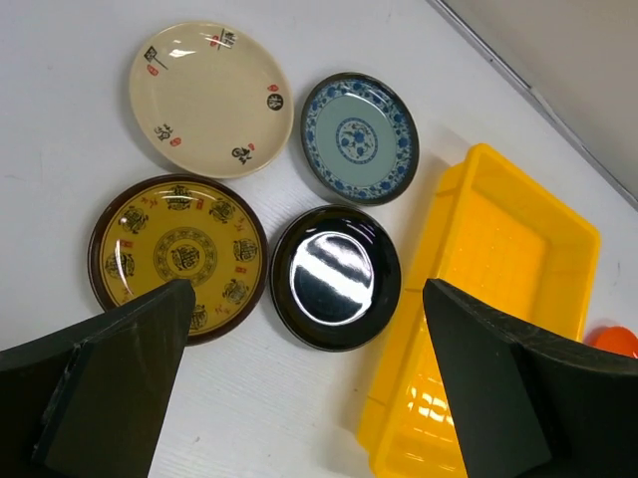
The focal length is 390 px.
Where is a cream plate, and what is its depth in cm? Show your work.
Pixel: (211, 99)
Edge pixels: (165, 30), (257, 168)
Apparent span = √((257 - 165)² + (168 - 30)²) = 166 px
Real span ≈ 15.4 cm
Depth = focal length × real span / apparent span = 390 × 15.4 / 166 = 36.2 cm
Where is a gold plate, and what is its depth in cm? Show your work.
Pixel: (175, 226)
Edge pixels: (99, 220), (263, 287)
Apparent span = √((263 - 99)² + (287 - 220)²) = 177 px
Real span ≈ 15.0 cm
Depth = focal length × real span / apparent span = 390 × 15.0 / 177 = 33.1 cm
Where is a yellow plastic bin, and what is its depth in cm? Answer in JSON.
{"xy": [499, 238], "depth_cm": 52.2}
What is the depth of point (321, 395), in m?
0.398
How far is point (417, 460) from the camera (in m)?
0.424
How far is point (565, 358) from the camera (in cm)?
7.1
